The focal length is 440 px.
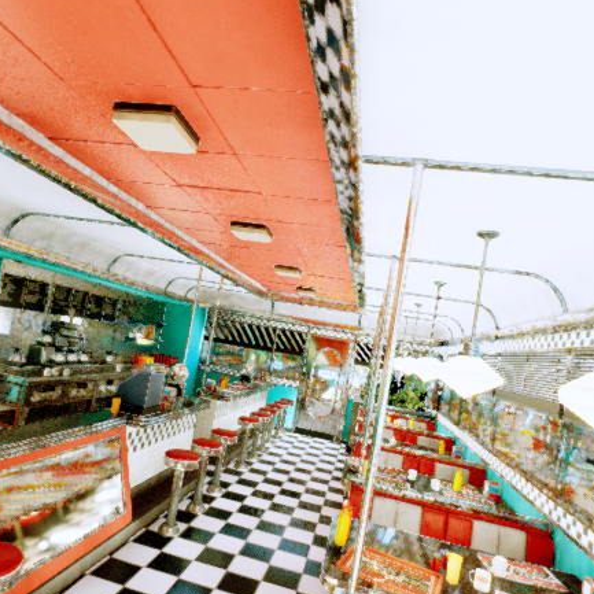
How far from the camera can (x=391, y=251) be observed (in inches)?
155

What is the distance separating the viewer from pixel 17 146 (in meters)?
2.62

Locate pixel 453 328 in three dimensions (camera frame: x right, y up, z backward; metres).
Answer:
(2.92, -0.61, -8.42)

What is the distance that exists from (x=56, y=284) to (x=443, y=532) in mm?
6413

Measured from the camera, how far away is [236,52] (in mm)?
1724

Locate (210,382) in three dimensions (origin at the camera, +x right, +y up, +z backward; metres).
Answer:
(-1.49, -1.46, -7.34)

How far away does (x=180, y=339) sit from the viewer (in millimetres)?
10551

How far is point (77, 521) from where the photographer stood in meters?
3.47

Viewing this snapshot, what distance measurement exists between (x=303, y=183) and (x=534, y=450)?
11.3ft

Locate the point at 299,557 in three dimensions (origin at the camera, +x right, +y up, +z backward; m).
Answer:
(0.02, -2.71, -4.45)

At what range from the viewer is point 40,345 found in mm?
6399

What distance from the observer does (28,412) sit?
615 centimetres

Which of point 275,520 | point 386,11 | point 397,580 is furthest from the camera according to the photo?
point 275,520

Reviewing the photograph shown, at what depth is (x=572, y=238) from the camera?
2859 millimetres

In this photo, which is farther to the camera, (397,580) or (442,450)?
(442,450)

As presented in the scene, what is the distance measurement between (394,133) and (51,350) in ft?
20.9

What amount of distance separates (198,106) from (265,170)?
0.74 metres

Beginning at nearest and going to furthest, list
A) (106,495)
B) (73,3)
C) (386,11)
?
(386,11)
(73,3)
(106,495)

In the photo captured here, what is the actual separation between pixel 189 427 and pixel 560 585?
4.59m

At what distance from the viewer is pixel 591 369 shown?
11.5 ft

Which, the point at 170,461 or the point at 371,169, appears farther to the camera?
the point at 170,461

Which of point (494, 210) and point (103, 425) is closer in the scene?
point (494, 210)

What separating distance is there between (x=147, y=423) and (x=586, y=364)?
400 cm
